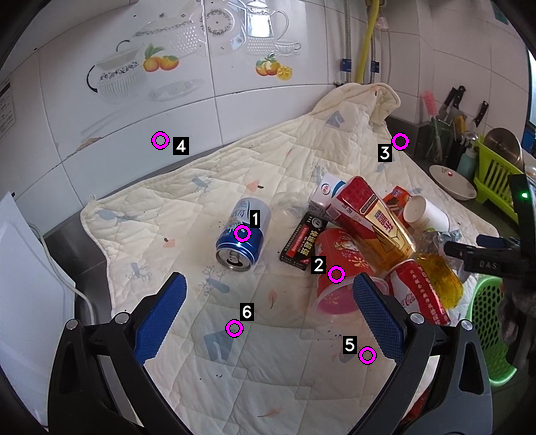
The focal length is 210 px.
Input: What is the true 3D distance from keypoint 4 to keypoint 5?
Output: About 47.0 cm apart.
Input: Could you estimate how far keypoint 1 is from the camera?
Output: It's roughly 28.6 cm from the lens.
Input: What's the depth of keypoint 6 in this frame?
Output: Somewhere near 23.5 cm.
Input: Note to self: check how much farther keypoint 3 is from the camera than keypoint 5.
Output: Keypoint 3 is 44.2 cm farther back.
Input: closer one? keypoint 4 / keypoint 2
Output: It looks like keypoint 2 is nearer.
